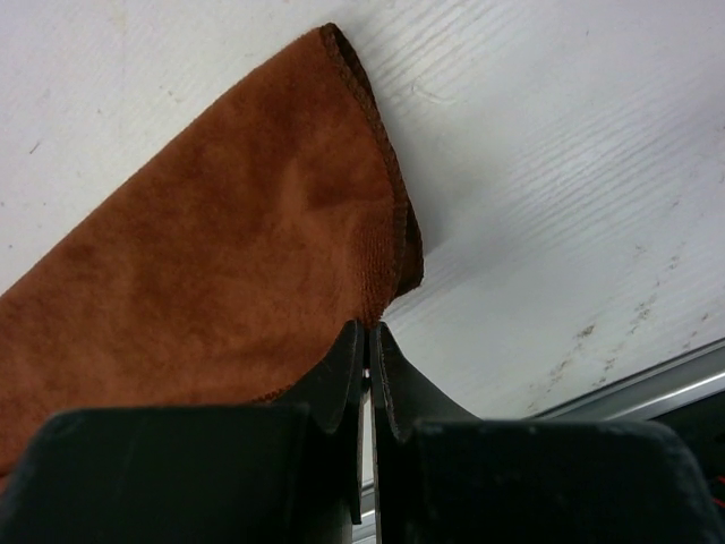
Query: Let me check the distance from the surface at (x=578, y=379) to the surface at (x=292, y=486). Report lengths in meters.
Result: Estimated: 0.219 meters.
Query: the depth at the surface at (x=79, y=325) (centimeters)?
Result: The camera is 27.5 centimeters from the surface at (x=79, y=325).
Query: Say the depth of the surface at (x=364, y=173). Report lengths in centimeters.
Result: The camera is 20.1 centimeters from the surface at (x=364, y=173).
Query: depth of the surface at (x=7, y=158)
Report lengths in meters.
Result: That's 0.250 meters.
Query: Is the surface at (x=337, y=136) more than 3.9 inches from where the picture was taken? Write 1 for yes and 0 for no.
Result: 1
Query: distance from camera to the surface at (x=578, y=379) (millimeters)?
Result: It's about 222 millimeters away.
